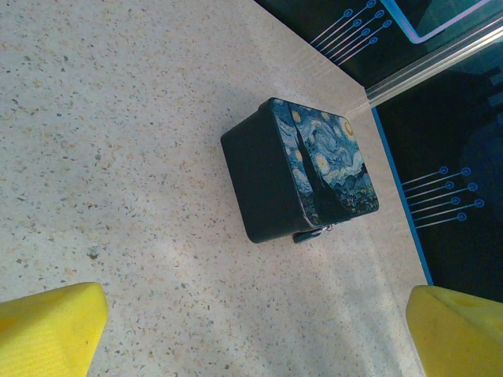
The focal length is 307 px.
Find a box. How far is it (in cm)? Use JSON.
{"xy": [302, 177], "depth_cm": 27.9}
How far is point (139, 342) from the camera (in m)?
0.204
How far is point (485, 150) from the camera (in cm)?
64.8
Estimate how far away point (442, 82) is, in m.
0.730
